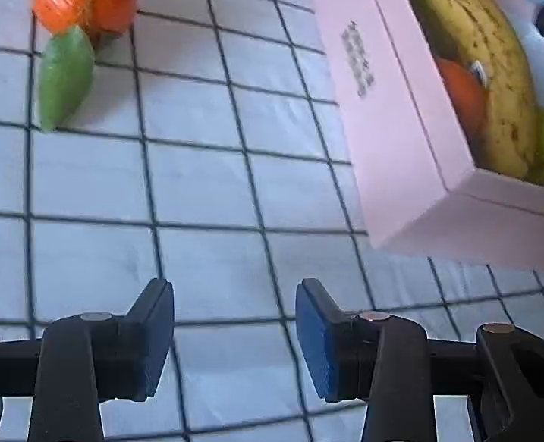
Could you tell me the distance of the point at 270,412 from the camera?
7.73 inches

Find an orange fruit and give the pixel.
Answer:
[462, 95]

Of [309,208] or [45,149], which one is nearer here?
[45,149]

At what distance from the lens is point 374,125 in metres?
0.270

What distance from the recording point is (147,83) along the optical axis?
242 millimetres

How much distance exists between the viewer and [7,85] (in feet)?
0.666

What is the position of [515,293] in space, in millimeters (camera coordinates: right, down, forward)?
(139, 44, 304)

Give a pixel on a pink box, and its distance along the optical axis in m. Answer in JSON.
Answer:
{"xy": [390, 79], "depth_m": 0.264}

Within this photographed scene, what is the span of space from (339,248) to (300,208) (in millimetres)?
25

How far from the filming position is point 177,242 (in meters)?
0.211

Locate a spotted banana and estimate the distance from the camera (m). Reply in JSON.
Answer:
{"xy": [488, 48], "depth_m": 0.283}

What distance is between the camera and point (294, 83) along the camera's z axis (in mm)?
294

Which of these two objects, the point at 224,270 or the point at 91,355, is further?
the point at 224,270

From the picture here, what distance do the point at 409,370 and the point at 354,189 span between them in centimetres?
19.5

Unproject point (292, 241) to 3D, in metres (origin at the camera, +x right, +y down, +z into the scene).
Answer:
(0.009, 0.009, 0.240)

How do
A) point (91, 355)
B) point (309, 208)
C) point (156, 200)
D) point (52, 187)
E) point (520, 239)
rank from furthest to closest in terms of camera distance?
1. point (520, 239)
2. point (309, 208)
3. point (156, 200)
4. point (52, 187)
5. point (91, 355)

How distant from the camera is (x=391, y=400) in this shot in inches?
3.13

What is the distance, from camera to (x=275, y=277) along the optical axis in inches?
8.92

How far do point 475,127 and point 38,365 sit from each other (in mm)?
234

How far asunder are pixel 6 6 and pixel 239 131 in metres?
0.121
